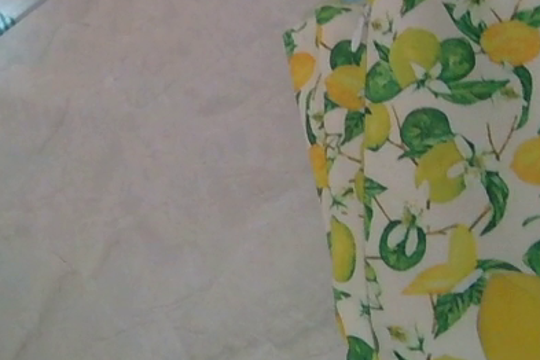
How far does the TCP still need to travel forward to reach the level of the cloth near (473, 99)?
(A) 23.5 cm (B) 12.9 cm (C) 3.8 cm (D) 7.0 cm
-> (B)
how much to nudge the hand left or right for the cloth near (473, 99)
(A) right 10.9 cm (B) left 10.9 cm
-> (A)
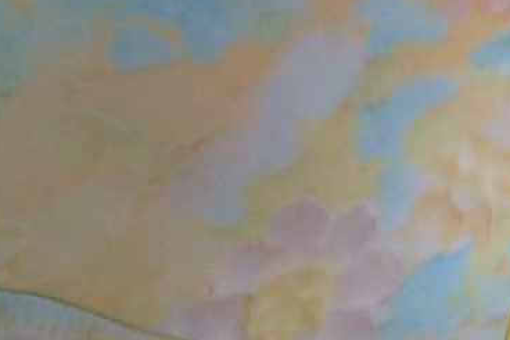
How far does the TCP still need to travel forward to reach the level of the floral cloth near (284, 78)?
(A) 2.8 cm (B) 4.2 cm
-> (A)
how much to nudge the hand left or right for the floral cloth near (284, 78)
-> Right 1.0 cm.
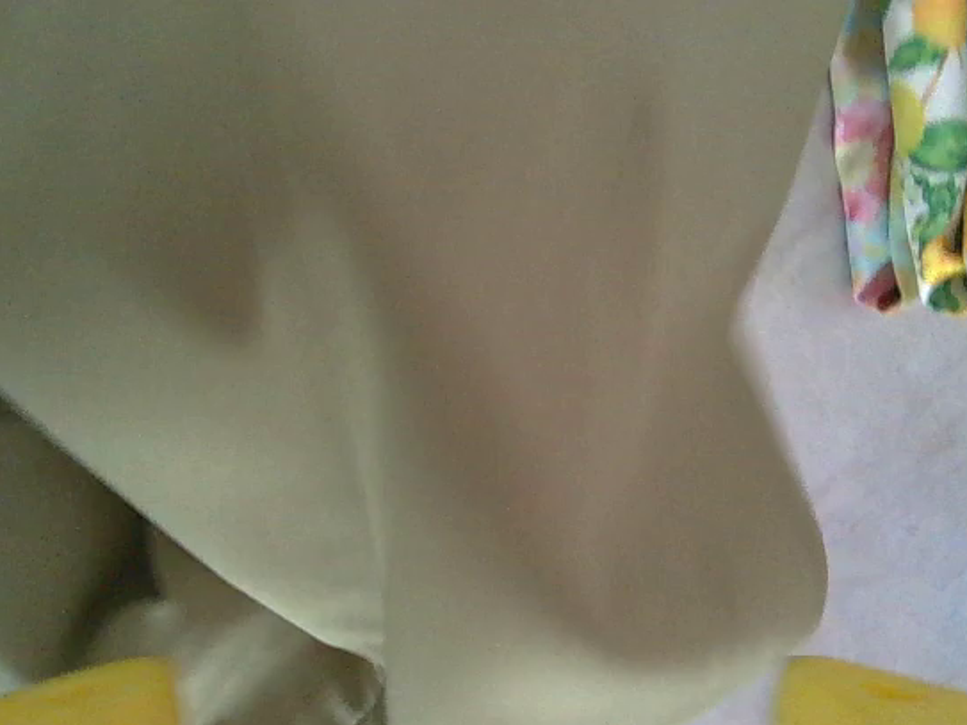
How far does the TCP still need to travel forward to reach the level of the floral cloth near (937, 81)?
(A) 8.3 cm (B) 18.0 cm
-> (B)
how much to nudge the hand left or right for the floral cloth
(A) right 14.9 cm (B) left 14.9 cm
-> (A)
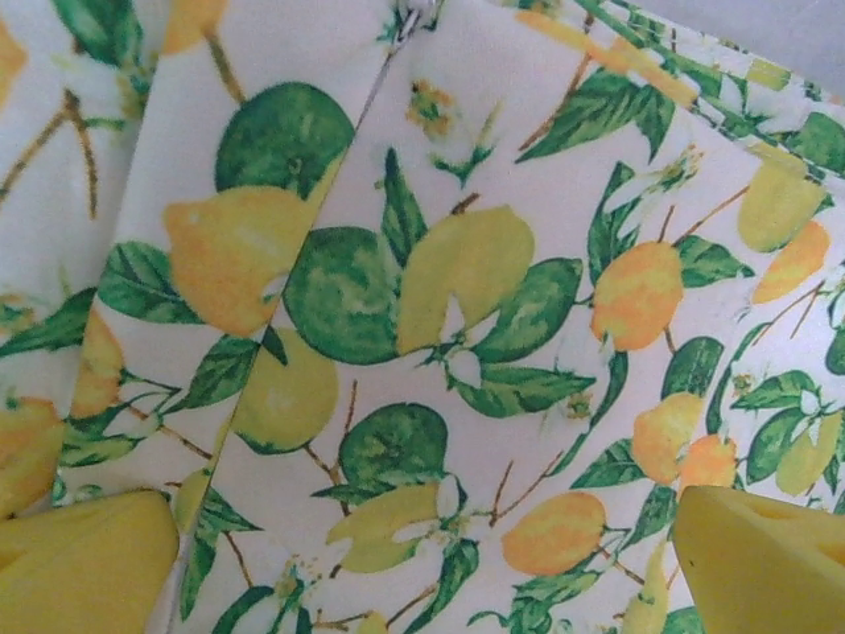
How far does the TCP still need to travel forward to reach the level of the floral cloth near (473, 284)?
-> 1.4 cm.
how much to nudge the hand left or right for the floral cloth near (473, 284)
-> Right 0.9 cm.
